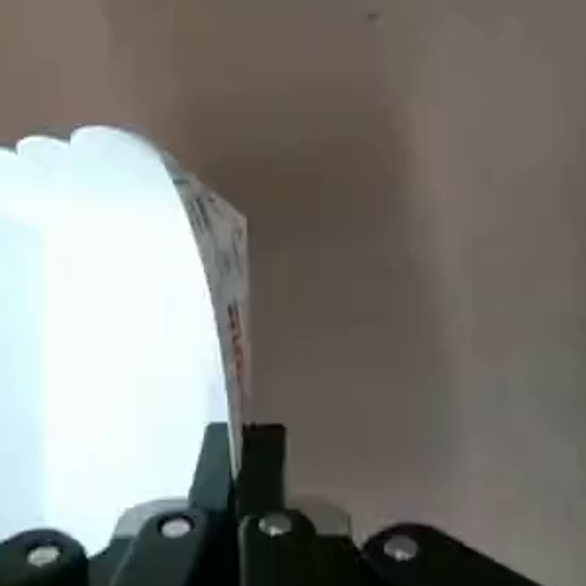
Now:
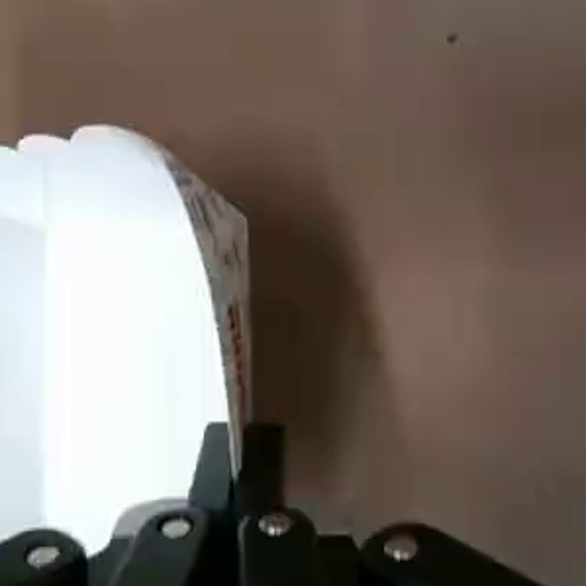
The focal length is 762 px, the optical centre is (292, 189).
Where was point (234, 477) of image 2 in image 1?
on the gripper
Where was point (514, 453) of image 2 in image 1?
[400, 293]
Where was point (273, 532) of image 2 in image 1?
on the gripper
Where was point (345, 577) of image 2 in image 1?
on the gripper
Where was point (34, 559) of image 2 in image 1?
on the gripper
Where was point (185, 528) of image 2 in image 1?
on the gripper
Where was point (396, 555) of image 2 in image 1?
on the gripper
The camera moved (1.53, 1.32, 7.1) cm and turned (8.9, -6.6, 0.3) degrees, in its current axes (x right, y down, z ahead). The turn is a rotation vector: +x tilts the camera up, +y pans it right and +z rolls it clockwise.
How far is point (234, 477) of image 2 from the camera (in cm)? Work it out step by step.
Match in image 1: it moves with the camera, so can't triangulate
Estimated depth ≈ 12.5 cm
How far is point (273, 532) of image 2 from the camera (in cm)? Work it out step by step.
Match in image 1: it moves with the camera, so can't triangulate
Estimated depth ≈ 10.6 cm
